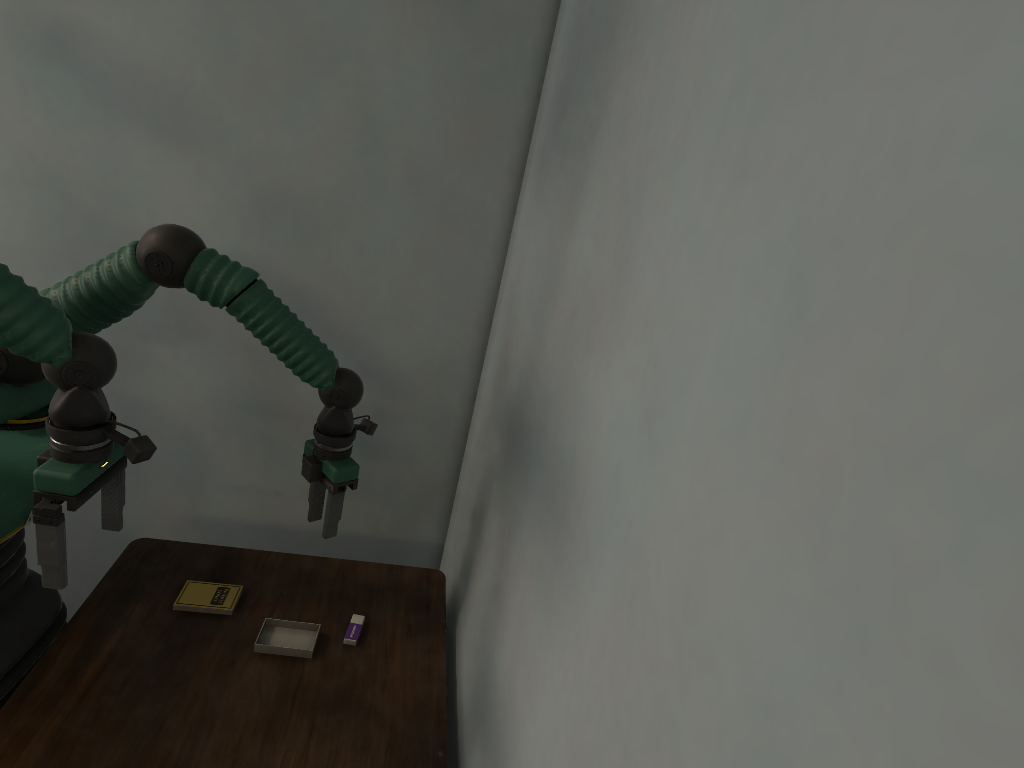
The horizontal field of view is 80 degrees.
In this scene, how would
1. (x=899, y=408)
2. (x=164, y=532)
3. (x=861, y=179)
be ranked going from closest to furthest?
(x=899, y=408) → (x=861, y=179) → (x=164, y=532)

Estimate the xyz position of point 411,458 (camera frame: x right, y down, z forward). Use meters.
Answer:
(-0.240, 0.178, 1.451)

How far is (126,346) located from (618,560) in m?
1.24

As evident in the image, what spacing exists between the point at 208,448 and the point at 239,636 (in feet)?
1.72

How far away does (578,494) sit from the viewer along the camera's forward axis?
557mm

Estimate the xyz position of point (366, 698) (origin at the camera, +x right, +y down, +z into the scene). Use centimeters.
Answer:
(-22.8, 49.3, 95.4)

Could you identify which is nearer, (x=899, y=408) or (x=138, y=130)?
(x=899, y=408)

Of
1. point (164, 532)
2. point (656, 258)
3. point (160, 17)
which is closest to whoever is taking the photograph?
point (656, 258)

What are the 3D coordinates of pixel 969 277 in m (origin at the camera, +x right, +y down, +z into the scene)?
(0.149, -0.035, 0.198)

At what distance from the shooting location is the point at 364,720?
91.8cm

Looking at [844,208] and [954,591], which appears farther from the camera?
[844,208]

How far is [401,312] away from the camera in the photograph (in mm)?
1318

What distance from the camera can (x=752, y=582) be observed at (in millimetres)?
284

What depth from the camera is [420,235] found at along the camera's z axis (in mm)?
1262

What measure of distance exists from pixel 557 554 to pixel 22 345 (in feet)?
1.97

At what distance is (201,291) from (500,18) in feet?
2.42

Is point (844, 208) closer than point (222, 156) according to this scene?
Yes

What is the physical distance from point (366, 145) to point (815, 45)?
1.03 metres

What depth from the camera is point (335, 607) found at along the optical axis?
111.6 centimetres

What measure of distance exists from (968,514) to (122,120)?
1382mm

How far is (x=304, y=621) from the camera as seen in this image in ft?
3.51

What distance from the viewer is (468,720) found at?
2.905ft

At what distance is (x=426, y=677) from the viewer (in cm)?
101.6
